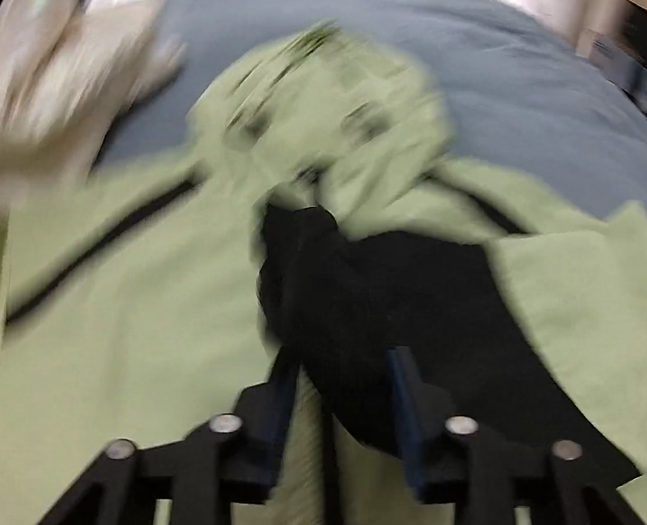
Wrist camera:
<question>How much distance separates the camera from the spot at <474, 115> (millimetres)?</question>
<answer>334 millimetres</answer>
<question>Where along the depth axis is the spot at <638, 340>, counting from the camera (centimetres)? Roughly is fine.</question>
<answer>19 centimetres</answer>
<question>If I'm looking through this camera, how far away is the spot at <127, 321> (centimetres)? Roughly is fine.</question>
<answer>19 centimetres</answer>
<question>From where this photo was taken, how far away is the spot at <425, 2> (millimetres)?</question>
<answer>561 millimetres</answer>
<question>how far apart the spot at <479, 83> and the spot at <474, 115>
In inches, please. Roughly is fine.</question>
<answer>4 inches</answer>
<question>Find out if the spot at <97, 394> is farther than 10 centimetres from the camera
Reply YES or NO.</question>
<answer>YES</answer>
